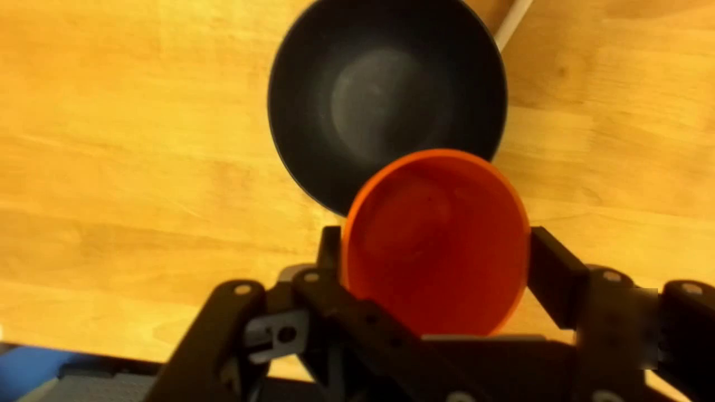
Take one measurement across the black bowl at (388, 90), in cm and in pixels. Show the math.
Actual size ≈ 16.9 cm
Edge pixels: (271, 130), (495, 45)
Apparent size = √((495 - 271)² + (130 - 45)²) = 240 px
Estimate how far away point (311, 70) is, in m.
0.329
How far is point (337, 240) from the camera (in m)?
0.146
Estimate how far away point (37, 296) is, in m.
0.419
